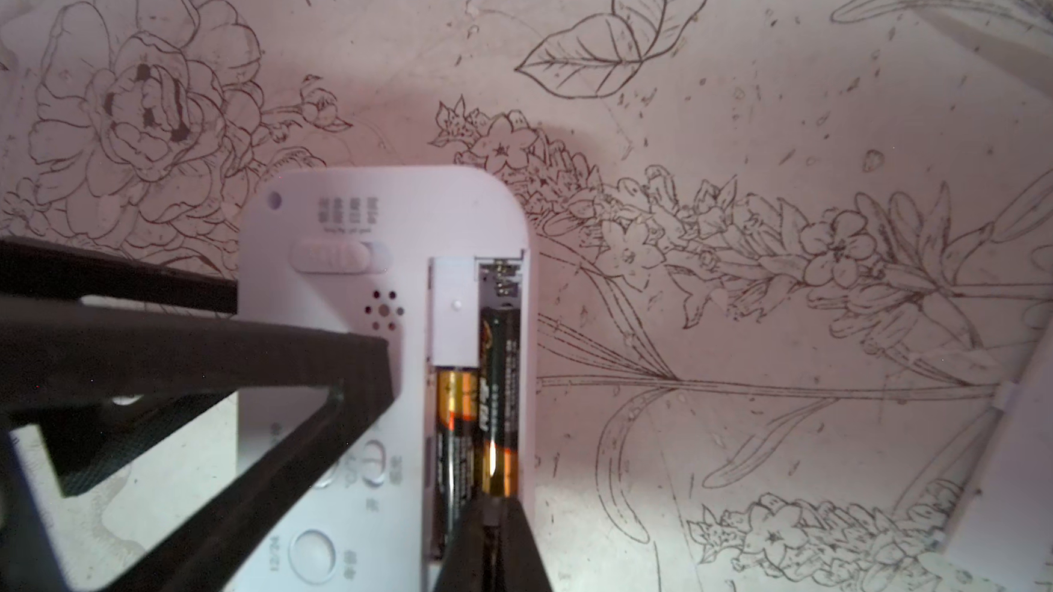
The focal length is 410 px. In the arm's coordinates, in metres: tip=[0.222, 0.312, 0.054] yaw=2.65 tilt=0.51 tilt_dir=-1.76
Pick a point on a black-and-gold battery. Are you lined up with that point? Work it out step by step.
Black-and-gold battery: at (501, 402)
Going straight down, the gripper lands at: (492, 526)
Error right in the picture ≈ 0.001 m
Error up in the picture ≈ 0.027 m
Picture right, in the arm's axes = (cos(yaw), sin(yaw)) = (cos(2.65), sin(2.65)) = (-0.882, 0.472)
Picture up, in the arm's axes = (-sin(yaw), cos(yaw)) = (-0.472, -0.882)
Move = error right · picture right + error up · picture up = 0.001 · (-0.882, 0.472) + 0.027 · (-0.472, -0.882) = (-0.014, -0.023) m
Goal = tip + move = (0.222, 0.312) + (-0.014, -0.023) = (0.208, 0.289) m
Length of the move = √((-0.014)² + (-0.023)²) = 0.027 m
Lined up (within 0.02 m)? 0.027 ≥ 0.02, so no
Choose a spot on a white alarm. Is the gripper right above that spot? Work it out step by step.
White alarm: at (404, 222)
Going straight down, the gripper lands at: (492, 526)
Error right in the picture ≈ -0.021 m
Error up in the picture ≈ 0.067 m
Picture right, in the arm's axes = (cos(yaw), sin(yaw)) = (cos(2.65), sin(2.65)) = (-0.882, 0.472)
Picture up, in the arm's axes = (-sin(yaw), cos(yaw)) = (-0.472, -0.882)
Move = error right · picture right + error up · picture up = -0.021 · (-0.882, 0.472) + 0.067 · (-0.472, -0.882) = (-0.013, -0.069) m
Goal = tip + move = (0.222, 0.312) + (-0.013, -0.069) = (0.209, 0.243) m
Length of the move = √((-0.013)² + (-0.069)²) = 0.070 m
Lined up (within 0.02 m)? 0.070 ≥ 0.02, so no
